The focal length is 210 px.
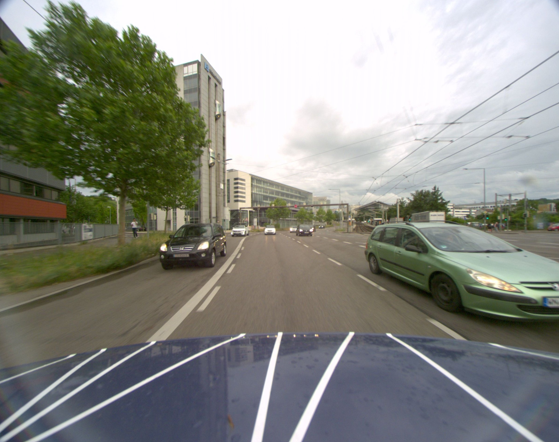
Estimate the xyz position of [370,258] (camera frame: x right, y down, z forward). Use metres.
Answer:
(2.73, 1.13, 6.28)

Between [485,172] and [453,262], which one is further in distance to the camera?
[485,172]

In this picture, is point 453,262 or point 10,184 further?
point 10,184

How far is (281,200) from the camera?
66.6m

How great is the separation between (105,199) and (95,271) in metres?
3.07

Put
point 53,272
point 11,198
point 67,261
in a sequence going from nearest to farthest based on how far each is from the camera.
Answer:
point 53,272 → point 67,261 → point 11,198

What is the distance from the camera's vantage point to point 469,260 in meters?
4.10

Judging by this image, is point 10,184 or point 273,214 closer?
point 10,184

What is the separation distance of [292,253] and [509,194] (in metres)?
61.9

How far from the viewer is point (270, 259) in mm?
9797

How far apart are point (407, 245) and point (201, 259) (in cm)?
651

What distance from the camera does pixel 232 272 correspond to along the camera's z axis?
7403 millimetres

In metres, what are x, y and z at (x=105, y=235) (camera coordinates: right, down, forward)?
(-17.28, 1.46, 21.05)

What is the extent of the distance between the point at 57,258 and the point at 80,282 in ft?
12.0

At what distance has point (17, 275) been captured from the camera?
19.8ft

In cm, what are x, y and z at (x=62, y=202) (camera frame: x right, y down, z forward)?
(-2950, -245, 2893)

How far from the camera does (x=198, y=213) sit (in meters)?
52.9

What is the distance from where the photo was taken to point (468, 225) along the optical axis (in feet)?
174

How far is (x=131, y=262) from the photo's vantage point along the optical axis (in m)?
8.08

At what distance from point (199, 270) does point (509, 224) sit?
218 ft

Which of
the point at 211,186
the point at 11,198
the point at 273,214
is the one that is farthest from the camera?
the point at 273,214

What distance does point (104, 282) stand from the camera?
22.2 feet

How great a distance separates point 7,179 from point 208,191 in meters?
34.1
